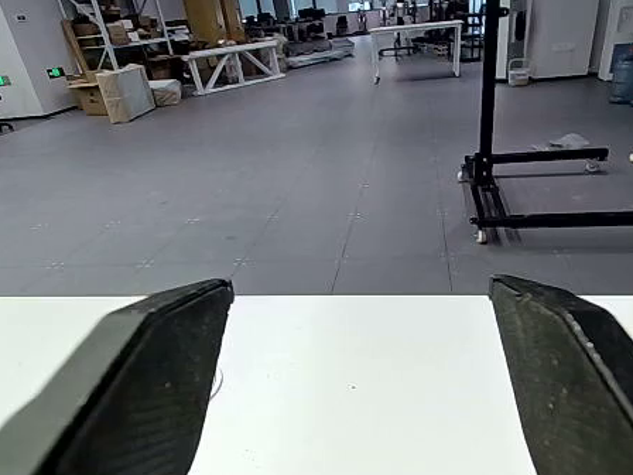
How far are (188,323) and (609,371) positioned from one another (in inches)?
2.74

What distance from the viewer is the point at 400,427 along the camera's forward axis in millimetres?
299

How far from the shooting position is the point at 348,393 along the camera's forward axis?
1.102ft

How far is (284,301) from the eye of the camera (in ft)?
1.516

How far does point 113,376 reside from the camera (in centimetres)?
6.1

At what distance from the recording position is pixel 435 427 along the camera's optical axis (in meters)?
0.294

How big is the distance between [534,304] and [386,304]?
14.38 inches

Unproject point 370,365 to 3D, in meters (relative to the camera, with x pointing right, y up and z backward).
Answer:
(0.047, -0.110, -0.359)

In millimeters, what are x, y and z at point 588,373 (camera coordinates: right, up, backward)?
(39, -20, -58)

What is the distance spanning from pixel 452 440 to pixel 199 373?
25.6cm

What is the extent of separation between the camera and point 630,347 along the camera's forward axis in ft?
0.190

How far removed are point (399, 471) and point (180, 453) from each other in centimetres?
23.8

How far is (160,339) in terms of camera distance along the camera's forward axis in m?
0.071

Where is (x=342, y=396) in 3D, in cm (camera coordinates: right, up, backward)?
(2.1, -12.7, -33.4)

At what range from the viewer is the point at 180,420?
0.251ft

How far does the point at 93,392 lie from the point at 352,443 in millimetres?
272

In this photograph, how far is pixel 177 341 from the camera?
0.077 m
